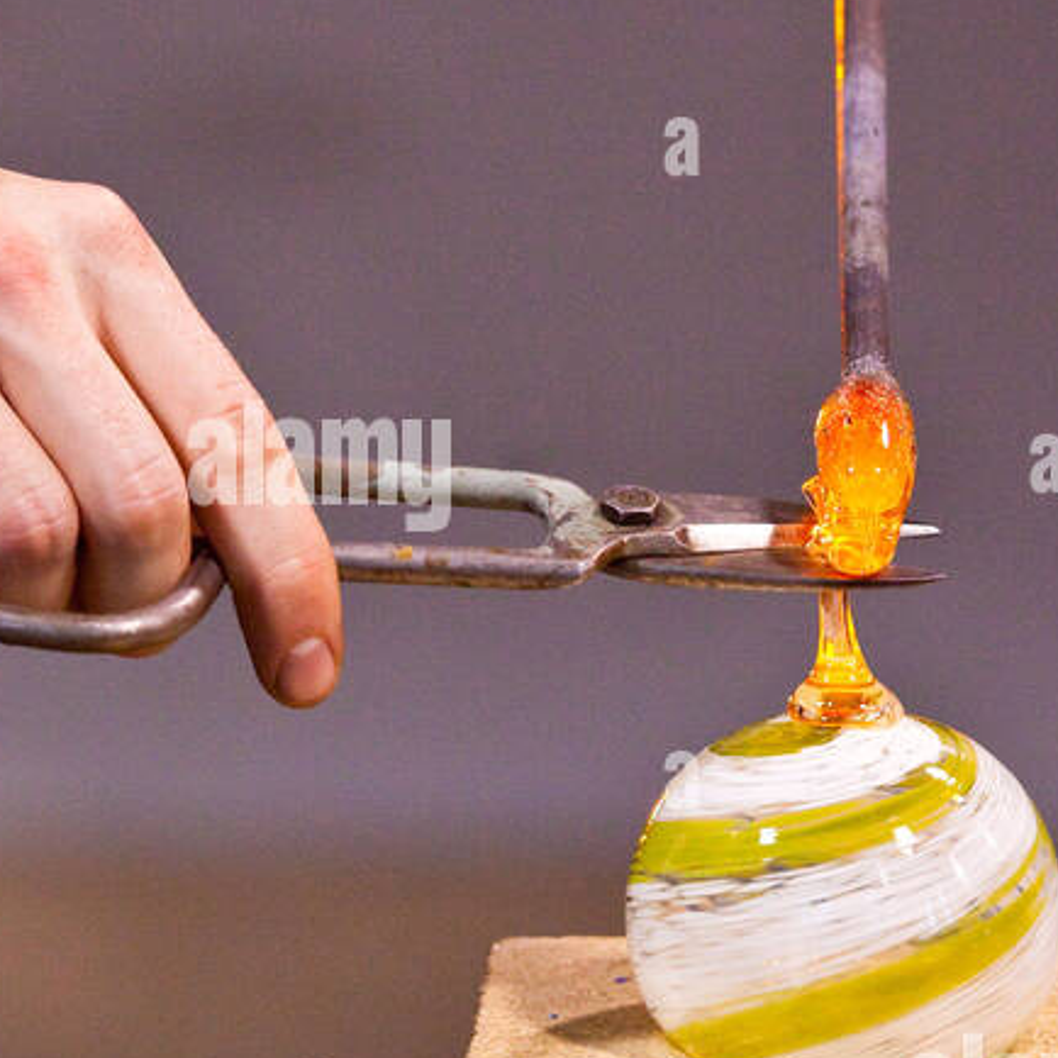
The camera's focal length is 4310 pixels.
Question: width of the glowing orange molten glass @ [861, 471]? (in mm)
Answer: about 20 millimeters

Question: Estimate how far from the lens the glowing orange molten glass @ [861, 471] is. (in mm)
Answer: about 896 millimeters

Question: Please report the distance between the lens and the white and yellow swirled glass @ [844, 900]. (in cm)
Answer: about 87.1 centimeters

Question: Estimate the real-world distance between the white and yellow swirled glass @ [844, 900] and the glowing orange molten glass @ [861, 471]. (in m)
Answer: about 0.091 meters

